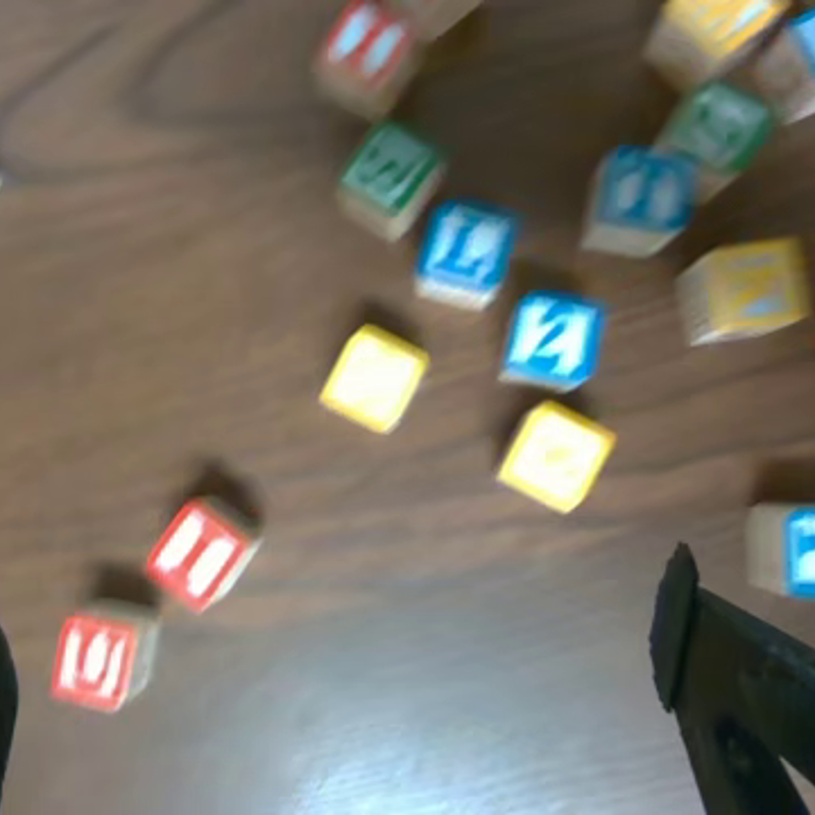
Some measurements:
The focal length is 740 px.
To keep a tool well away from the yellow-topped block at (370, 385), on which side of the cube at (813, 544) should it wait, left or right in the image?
Right.
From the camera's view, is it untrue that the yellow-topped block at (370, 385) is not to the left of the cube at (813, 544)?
Yes.
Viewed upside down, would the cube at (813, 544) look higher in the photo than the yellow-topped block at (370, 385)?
Yes.
